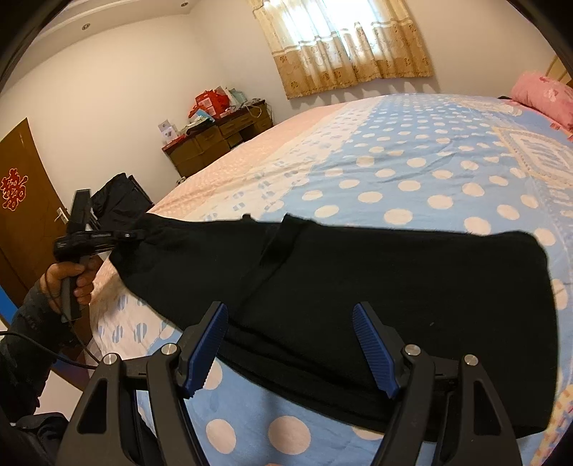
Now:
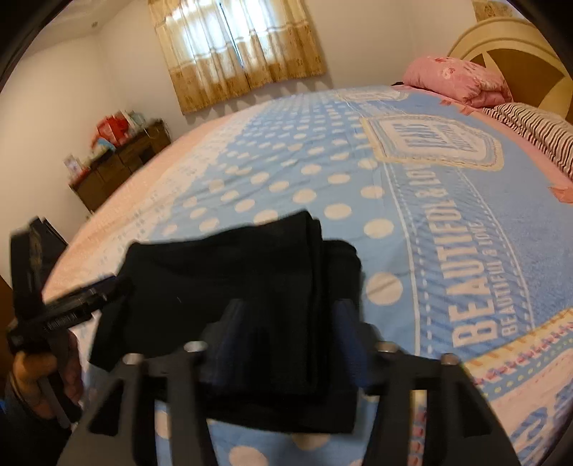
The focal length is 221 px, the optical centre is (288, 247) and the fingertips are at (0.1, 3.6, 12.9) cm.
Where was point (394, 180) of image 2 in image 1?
[542, 195]
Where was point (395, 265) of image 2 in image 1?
[563, 274]
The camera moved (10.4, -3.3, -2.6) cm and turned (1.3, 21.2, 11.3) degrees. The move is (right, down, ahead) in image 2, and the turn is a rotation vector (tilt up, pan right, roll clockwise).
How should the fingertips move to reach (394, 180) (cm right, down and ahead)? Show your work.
Same point in image 1: (542, 195)
Lens distortion: too large to triangulate
Depth ≈ 26.4 cm
Right of the camera ≈ 14.3 cm
Down from the camera ≈ -9.0 cm
Offset = (right, down, depth) - fingertips = (14.3, -9.0, 26.4) - (0.1, 3.6, 12.9) = (14.2, -12.6, 13.5) cm
Would the fingertips close on that exact spot? no
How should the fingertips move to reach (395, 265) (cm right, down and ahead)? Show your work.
Same point in image 1: (563, 274)
Lens distortion: too large to triangulate
Depth ≈ 17.6 cm
Right of the camera ≈ 9.3 cm
Down from the camera ≈ 1.5 cm
Offset = (right, down, depth) - fingertips = (9.3, 1.5, 17.6) - (0.1, 3.6, 12.9) = (9.2, -2.1, 4.7) cm
Would the fingertips close on that exact spot? no
